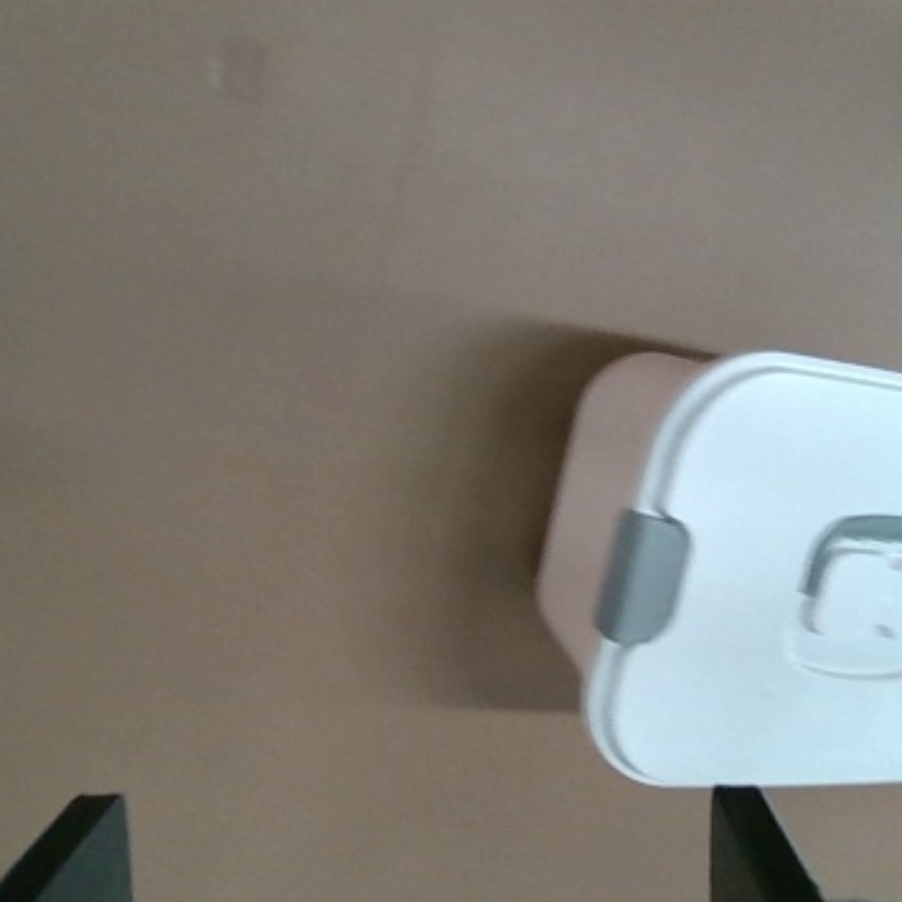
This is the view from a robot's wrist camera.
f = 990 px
Q: Compute the distance from the fingertips to the white box at <849, 578>. Give it in meters. If it isn't there, say "null".
A: 0.409m
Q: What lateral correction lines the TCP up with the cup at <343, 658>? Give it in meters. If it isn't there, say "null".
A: null
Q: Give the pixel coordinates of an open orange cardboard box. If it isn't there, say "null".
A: null
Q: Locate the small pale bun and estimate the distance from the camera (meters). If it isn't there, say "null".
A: null
